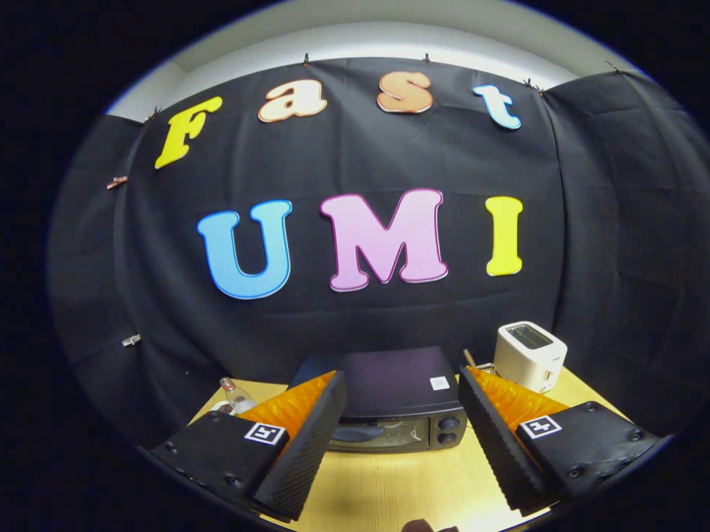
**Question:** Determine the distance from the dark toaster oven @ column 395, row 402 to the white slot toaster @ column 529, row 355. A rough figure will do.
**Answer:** The distance is about 35 cm.

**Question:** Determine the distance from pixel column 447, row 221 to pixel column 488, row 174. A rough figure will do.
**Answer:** The distance is about 24 cm.

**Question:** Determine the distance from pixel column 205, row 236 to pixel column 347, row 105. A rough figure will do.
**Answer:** The distance is about 65 cm.

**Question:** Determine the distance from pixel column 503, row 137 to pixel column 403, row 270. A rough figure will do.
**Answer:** The distance is about 65 cm.

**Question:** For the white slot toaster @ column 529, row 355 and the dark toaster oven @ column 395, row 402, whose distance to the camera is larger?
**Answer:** The white slot toaster, it's more distant.

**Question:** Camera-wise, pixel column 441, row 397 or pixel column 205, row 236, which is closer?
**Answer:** I'd say pixel column 441, row 397.

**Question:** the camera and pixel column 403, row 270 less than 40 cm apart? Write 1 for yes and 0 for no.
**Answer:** 0

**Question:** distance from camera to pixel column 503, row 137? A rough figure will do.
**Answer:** Estimated at 59 cm.

